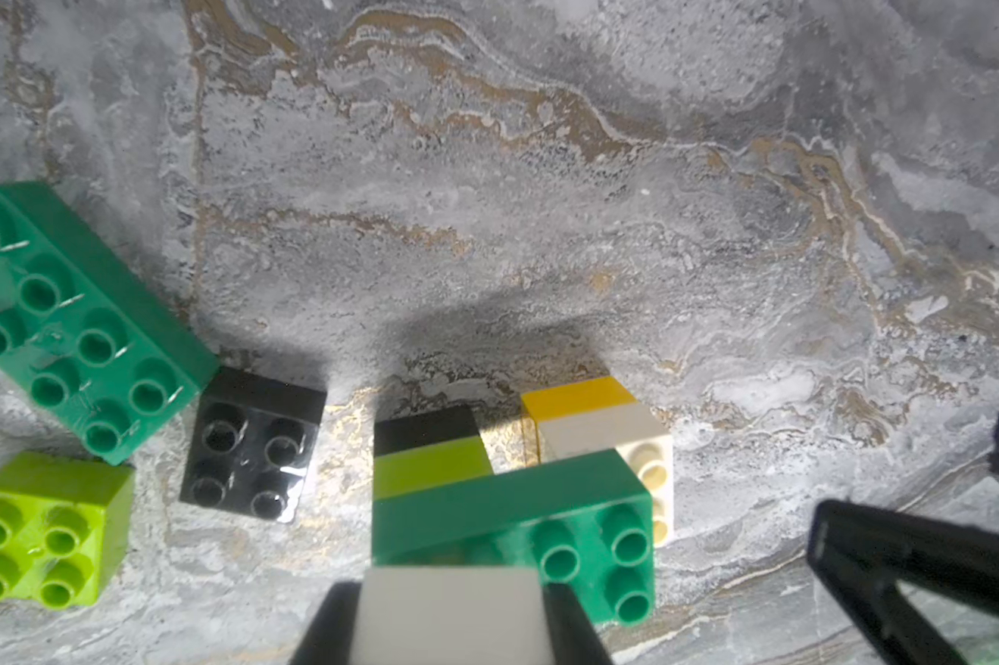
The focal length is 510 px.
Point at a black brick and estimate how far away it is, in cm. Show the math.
Pixel: (253, 444)
Edge pixels: (193, 432), (310, 459)
Size in pixels = √((310 - 193)² + (459 - 432)²) = 120 px
Physical size ≈ 3.1 cm
Distance from the camera = focal length · physical size / size in pixels = 510 · 3.1 / 120 = 13.2 cm
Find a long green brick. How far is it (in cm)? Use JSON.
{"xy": [53, 315], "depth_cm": 12.4}
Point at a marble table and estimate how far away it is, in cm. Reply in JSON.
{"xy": [604, 135], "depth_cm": 14.6}
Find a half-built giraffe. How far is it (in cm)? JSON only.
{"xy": [513, 519], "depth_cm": 11.2}
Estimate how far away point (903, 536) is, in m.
0.096
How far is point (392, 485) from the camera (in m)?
0.129
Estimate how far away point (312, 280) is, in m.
0.148
